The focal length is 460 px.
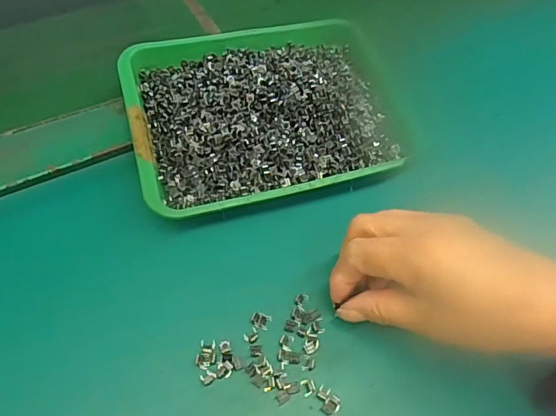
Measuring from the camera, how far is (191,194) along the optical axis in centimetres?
32.6

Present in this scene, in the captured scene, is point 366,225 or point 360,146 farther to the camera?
point 360,146

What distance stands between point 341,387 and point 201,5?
1.321 ft

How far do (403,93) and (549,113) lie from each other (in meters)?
0.296

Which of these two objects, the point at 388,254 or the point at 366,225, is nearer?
the point at 388,254

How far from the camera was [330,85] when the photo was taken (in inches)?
14.64

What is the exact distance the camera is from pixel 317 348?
28.2 centimetres

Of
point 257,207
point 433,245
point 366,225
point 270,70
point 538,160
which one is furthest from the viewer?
point 538,160

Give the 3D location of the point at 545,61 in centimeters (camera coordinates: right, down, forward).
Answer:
(43.1, -23.6, 74.0)

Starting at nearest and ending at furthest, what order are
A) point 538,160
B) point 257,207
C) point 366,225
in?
point 366,225, point 257,207, point 538,160

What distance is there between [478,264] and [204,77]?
0.250 m

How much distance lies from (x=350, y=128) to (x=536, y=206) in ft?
1.933

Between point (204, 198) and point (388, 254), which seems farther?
point (204, 198)

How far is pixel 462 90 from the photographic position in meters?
0.880

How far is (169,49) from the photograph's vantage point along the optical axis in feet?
1.266

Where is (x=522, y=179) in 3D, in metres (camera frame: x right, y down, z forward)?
(0.432, -0.050, 0.812)

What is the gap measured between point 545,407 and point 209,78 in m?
0.319

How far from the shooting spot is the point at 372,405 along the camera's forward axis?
0.267 m

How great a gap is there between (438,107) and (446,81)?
0.170 ft

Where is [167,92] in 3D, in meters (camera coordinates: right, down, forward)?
(-0.088, -0.092, 0.367)

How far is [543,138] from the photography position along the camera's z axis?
76.5cm

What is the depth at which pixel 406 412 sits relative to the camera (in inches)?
10.52

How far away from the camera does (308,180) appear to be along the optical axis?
13.08 inches
